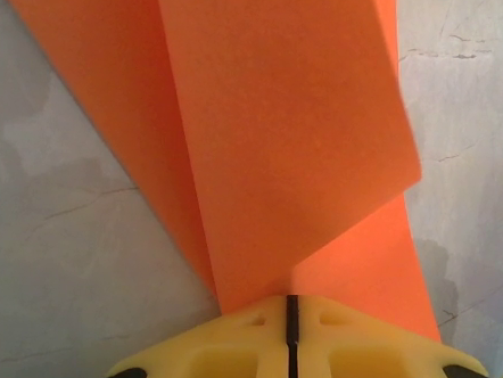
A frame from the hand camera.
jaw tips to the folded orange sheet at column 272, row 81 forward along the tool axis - 6 mm
